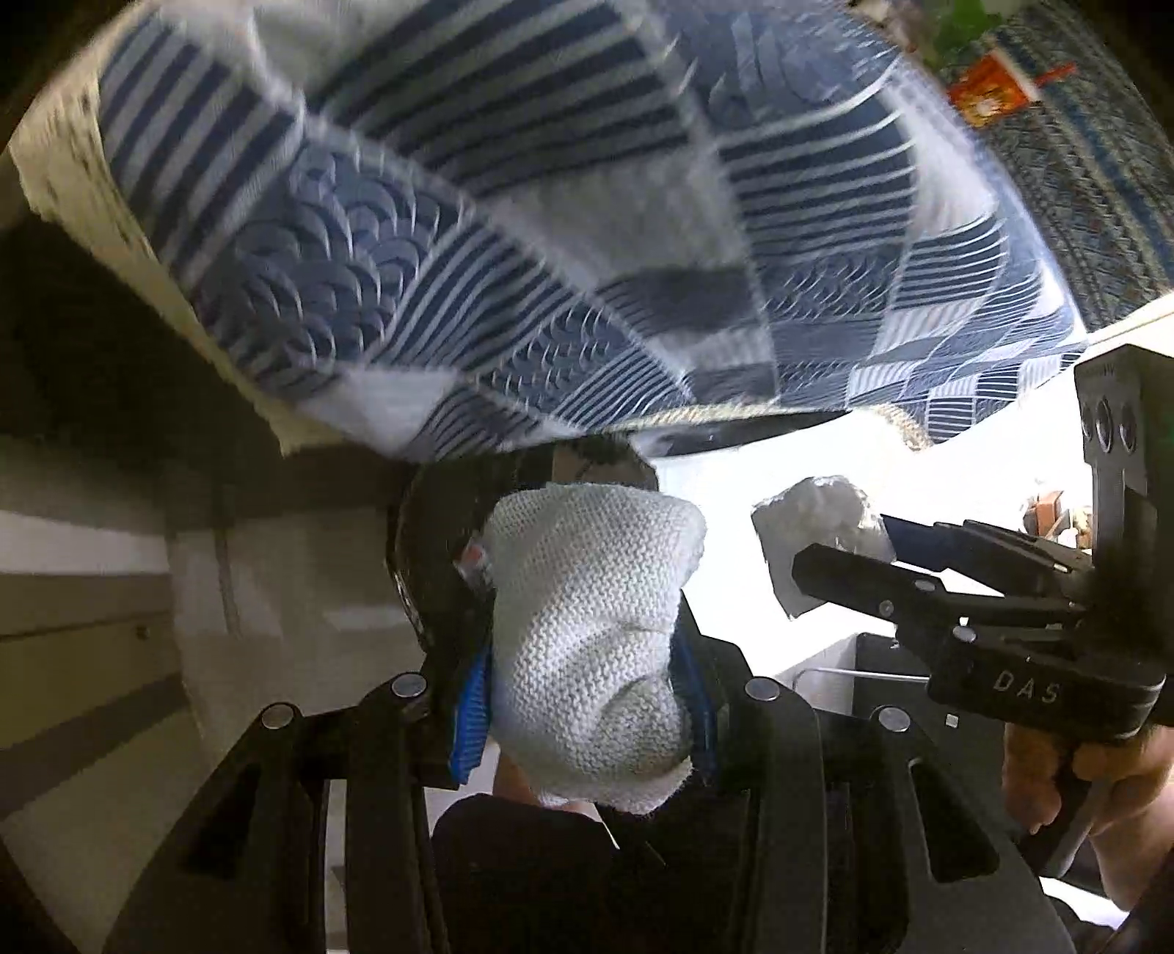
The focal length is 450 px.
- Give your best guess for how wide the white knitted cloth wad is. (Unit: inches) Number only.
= 1.5
